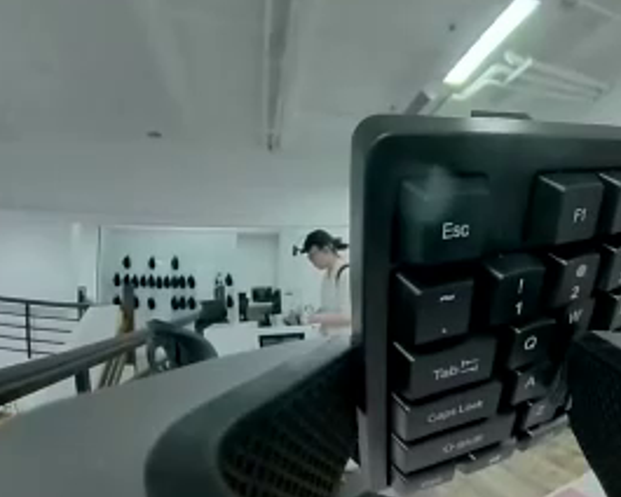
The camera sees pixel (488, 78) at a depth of 2.54 metres.
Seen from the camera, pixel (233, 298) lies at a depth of 7.48 metres.
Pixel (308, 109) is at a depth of 4.82 metres.
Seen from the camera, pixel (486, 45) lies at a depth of 2.17 metres.
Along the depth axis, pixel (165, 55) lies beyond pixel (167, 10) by 0.76 metres.
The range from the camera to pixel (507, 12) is 1.76 metres.
